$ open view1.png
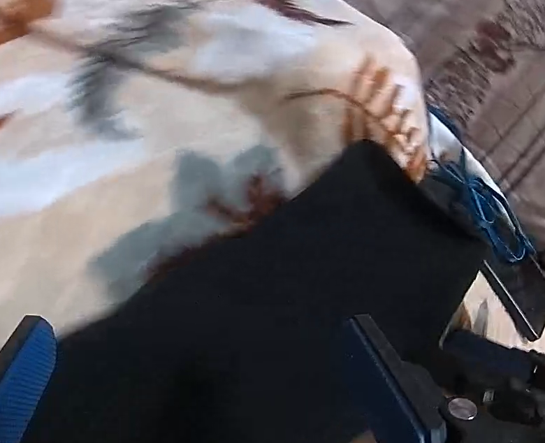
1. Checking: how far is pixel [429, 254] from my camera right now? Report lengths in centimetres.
24.2 cm
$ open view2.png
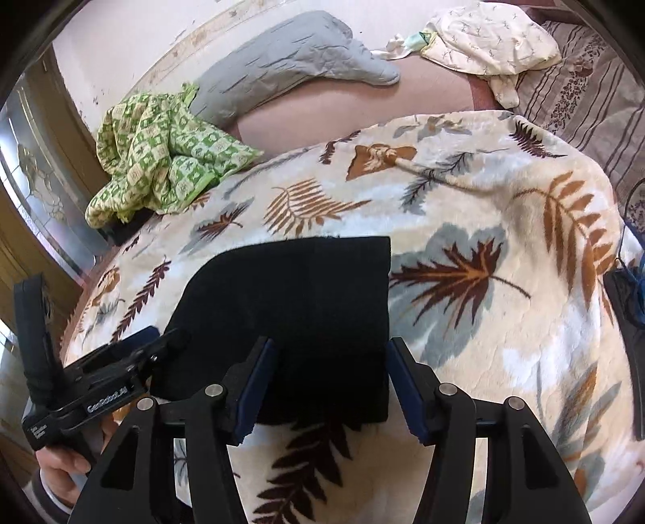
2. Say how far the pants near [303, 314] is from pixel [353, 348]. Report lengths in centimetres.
3.9 cm
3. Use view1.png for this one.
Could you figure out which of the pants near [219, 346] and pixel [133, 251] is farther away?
pixel [133, 251]
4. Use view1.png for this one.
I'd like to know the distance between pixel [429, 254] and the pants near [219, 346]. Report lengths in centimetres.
13.7 cm
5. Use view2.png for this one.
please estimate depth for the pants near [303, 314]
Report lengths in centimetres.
15.6 cm
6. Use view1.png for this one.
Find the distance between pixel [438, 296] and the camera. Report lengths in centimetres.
23.1 cm
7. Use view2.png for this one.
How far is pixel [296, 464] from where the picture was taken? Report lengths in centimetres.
13.5 cm
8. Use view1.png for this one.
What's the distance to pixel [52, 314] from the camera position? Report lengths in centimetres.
16.9 cm
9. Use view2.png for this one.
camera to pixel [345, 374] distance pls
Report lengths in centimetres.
13.7 cm
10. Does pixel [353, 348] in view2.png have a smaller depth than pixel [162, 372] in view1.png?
yes
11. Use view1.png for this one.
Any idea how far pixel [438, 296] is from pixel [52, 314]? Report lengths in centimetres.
20.2 cm
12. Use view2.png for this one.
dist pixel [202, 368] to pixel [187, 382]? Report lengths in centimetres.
1.8 cm
